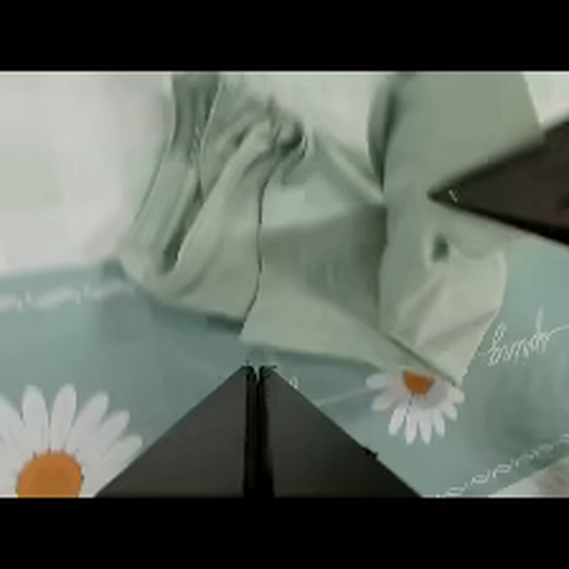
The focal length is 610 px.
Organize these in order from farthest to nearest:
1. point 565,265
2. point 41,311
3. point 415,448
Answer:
point 565,265 > point 415,448 > point 41,311

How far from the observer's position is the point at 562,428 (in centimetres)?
63.0

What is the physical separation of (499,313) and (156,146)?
1.203 feet

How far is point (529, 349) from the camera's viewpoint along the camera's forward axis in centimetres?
60.9

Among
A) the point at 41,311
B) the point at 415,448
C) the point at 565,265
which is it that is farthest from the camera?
the point at 565,265

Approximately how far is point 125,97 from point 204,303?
0.146 metres

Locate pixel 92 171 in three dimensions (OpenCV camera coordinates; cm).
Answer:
(-10.9, -7.8, 38.6)

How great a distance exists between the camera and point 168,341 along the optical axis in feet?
1.321

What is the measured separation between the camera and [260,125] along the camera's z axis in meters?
0.444

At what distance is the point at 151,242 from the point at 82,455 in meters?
0.140

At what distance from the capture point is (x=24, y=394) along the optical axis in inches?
13.80

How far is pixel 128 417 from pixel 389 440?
0.738ft

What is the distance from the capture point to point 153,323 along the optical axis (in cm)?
39.8

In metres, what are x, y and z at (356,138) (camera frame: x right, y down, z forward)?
(0.074, -0.126, 0.491)

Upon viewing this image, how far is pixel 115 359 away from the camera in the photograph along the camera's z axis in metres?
0.382

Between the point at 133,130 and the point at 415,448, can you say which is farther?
the point at 415,448

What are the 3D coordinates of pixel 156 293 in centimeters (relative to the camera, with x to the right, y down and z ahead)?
(-7.2, -0.1, 40.1)

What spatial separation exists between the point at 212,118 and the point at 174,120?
1.05 inches

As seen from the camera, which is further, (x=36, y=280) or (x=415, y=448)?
(x=415, y=448)

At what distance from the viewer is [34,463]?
1.147 ft

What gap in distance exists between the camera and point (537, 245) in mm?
625

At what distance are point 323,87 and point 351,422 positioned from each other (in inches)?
10.44

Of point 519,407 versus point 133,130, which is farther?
point 519,407
